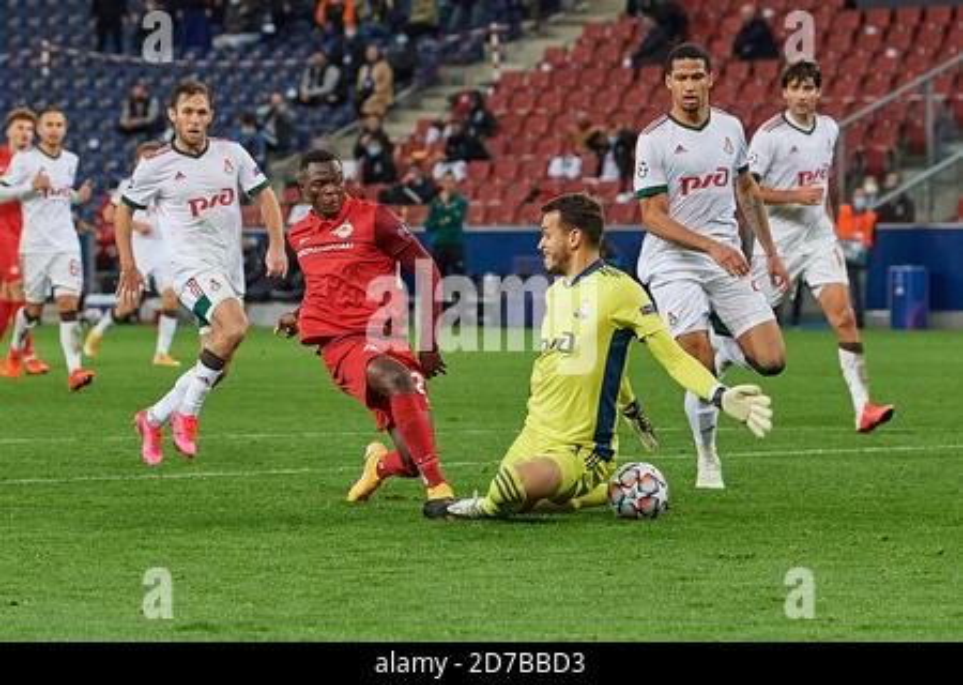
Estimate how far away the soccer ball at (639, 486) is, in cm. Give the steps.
Opposite edges: (609, 489), (668, 489)
Physical size ≈ 27.5 cm
Size in the image = 668 - 609 = 59 px
Focal length ≈ 2570 px
Distance from the camera = focal length · physical size / size in the image = 2570 · 27.5 / 59 = 1197.9 cm
